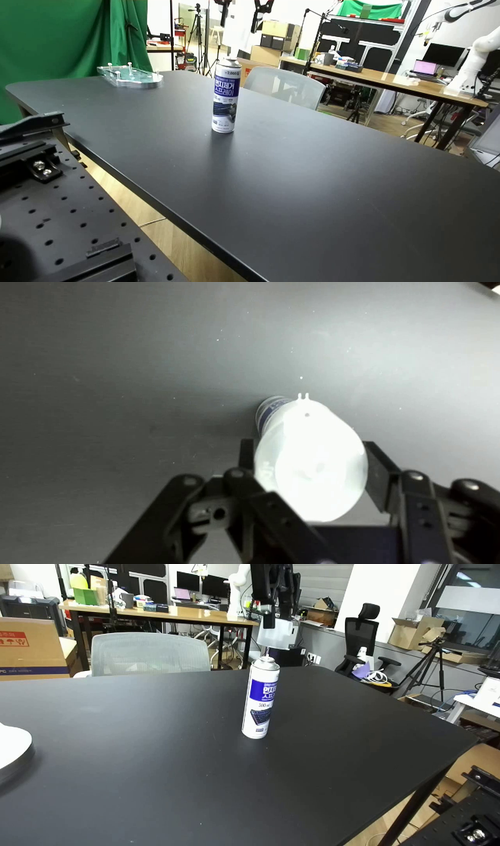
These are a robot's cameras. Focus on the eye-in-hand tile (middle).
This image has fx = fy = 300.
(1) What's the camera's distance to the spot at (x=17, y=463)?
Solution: 412 mm
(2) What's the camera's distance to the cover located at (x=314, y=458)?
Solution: 154 mm
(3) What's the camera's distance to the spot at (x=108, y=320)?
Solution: 388 mm
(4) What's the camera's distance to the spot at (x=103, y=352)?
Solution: 394 mm
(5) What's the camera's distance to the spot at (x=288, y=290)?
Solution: 388 mm
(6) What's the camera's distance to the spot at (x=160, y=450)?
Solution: 414 mm
